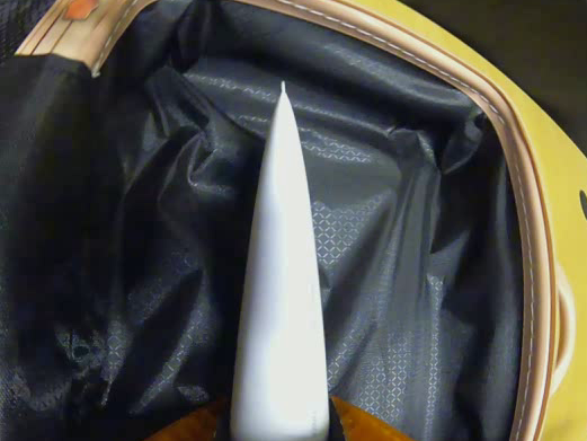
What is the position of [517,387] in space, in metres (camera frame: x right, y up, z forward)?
(0.116, -0.093, 0.139)

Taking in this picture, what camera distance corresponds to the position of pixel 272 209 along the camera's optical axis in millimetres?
130

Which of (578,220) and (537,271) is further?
(578,220)

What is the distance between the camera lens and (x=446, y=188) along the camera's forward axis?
0.21 metres

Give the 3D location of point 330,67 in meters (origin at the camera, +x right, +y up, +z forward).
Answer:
(0.019, 0.088, 0.166)

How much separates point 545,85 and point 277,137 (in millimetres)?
481

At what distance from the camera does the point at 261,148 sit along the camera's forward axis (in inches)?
6.28

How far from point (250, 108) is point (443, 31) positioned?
32.9 cm

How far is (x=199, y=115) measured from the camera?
0.493 feet

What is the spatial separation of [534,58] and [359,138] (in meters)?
0.37

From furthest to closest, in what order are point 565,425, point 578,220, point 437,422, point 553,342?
point 578,220 → point 565,425 → point 437,422 → point 553,342

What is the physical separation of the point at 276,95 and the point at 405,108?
0.07 metres

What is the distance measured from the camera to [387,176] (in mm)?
199

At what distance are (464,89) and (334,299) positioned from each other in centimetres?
15.5

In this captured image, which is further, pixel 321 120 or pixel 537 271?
pixel 321 120

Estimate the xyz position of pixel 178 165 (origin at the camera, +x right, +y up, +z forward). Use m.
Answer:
(-0.046, 0.026, 0.140)

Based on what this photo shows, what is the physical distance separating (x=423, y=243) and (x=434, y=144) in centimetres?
7.3

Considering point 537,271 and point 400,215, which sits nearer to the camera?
point 537,271

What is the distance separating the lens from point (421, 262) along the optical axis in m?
0.19

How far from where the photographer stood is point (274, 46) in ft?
0.50

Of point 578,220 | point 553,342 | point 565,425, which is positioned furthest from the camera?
point 578,220

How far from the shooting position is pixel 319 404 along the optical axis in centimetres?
10.4

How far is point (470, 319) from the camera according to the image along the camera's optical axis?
0.17 metres
